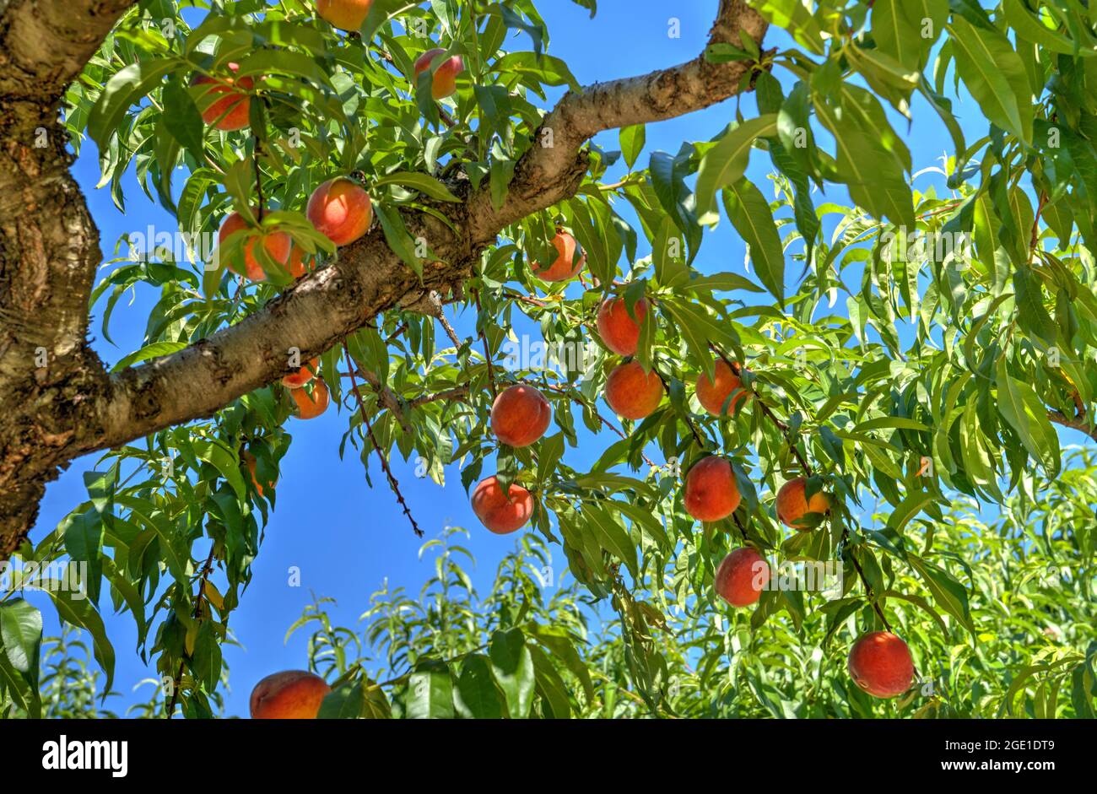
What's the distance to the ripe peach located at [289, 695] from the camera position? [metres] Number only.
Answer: 1.37
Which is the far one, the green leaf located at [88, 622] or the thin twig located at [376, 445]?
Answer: thin twig
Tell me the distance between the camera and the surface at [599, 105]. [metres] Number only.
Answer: 1.33
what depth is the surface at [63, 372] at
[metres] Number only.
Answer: 1.31
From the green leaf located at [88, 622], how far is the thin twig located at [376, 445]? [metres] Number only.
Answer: 0.41
